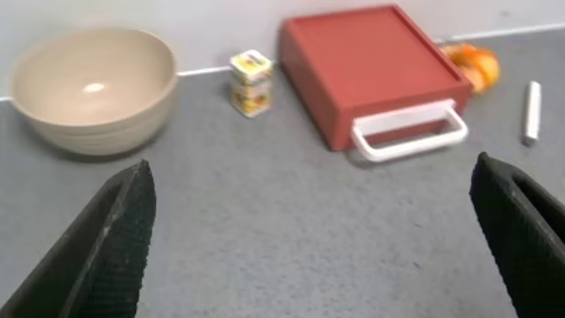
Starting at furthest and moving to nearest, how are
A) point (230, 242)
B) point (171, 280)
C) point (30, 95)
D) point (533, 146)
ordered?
point (533, 146)
point (30, 95)
point (230, 242)
point (171, 280)

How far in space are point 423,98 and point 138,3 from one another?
399 mm

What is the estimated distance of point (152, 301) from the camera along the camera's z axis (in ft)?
1.50

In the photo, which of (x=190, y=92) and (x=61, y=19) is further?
(x=190, y=92)

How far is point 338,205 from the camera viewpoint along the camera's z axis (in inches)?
22.03

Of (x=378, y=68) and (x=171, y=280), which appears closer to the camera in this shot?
(x=171, y=280)

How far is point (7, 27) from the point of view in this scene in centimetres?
59.6

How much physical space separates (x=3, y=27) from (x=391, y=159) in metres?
0.53

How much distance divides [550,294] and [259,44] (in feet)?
2.23

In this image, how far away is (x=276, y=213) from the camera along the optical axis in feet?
1.79

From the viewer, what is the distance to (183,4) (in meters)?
0.65

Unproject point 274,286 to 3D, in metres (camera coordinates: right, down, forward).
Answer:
(-0.008, 0.135, 0.479)

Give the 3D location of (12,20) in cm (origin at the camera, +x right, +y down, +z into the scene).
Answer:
(-34.6, -17.6, 59.2)

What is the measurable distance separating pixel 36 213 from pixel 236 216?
0.23 meters

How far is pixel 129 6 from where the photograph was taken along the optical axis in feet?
2.06

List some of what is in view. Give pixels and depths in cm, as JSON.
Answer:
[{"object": "red drawer", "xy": [378, 70], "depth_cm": 63.3}]

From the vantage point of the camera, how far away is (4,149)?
587 mm

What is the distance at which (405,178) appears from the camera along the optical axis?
59.7cm
